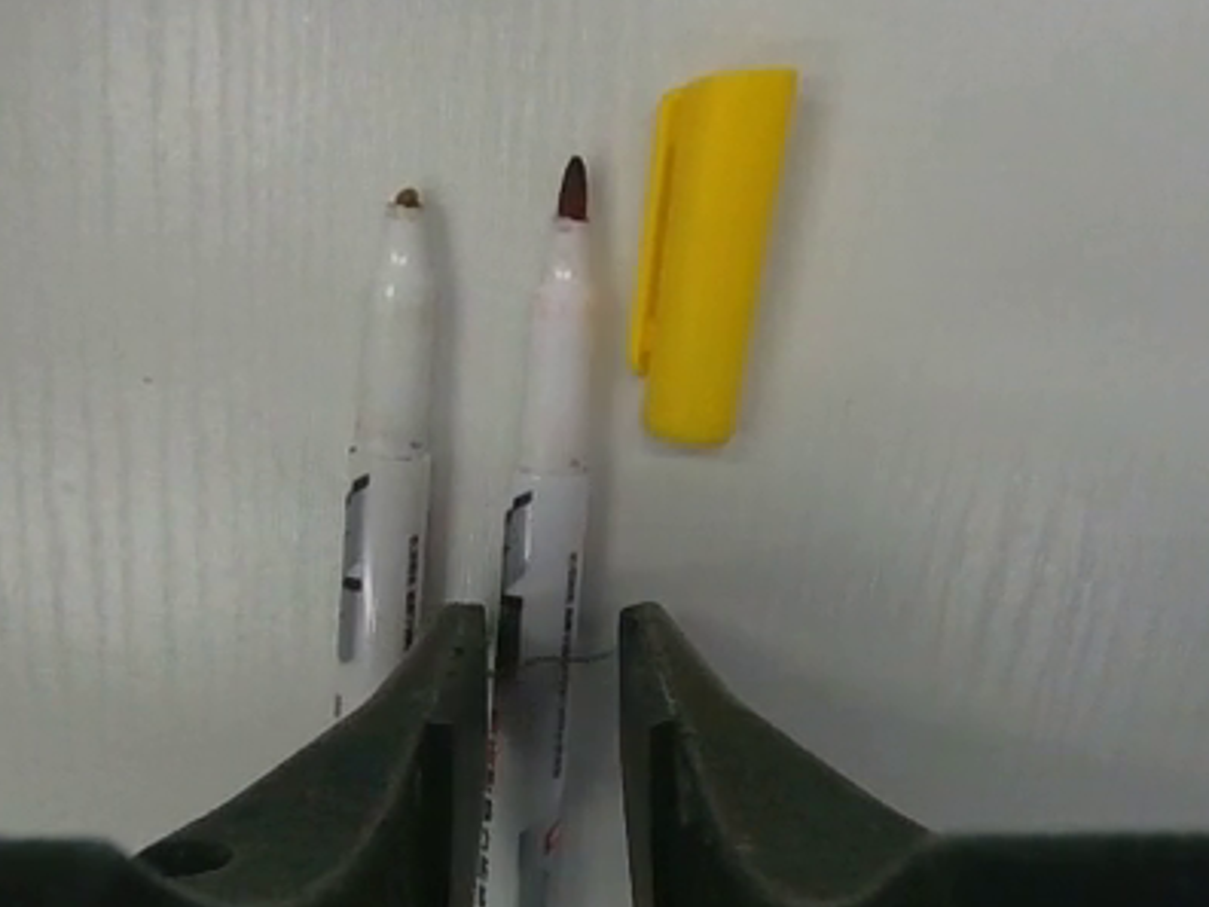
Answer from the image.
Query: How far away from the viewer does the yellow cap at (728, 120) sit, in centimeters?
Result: 13 centimeters.
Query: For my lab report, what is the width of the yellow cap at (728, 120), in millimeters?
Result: 14 millimeters.
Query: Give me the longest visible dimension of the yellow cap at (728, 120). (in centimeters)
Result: 4 centimeters.
